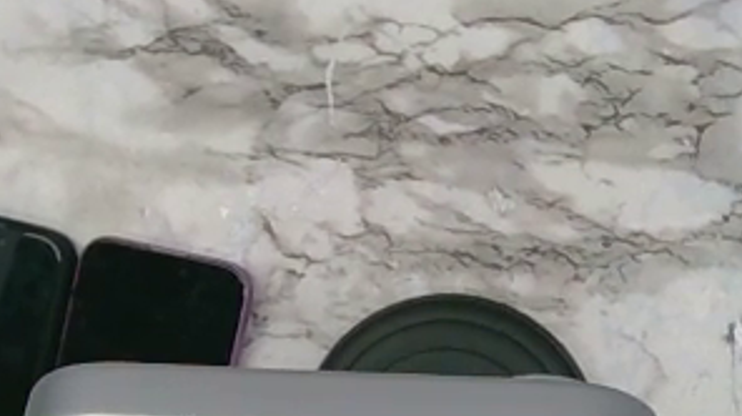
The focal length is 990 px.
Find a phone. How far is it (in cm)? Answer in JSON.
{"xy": [144, 306], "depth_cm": 38.1}
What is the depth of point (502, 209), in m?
0.376
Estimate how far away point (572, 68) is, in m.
0.374
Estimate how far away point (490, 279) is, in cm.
37.5
